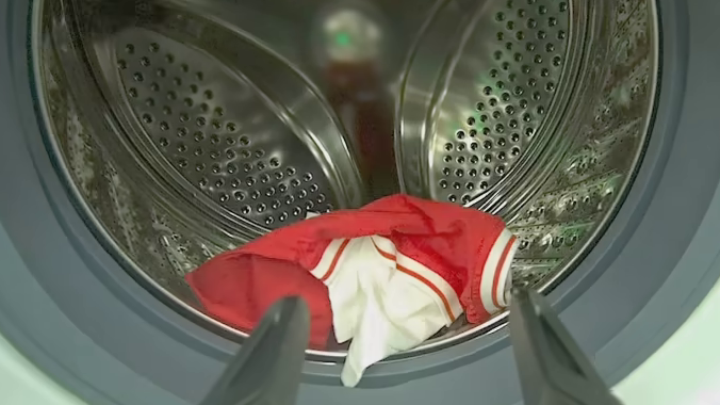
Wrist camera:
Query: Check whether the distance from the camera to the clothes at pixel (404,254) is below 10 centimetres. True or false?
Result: False
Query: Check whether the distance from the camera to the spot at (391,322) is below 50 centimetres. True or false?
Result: True
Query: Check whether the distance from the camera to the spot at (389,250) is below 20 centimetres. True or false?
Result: False
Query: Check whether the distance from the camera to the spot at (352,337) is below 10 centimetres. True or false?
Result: False
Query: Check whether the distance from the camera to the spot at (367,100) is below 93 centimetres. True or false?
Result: True
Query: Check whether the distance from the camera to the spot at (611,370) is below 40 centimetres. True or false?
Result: True
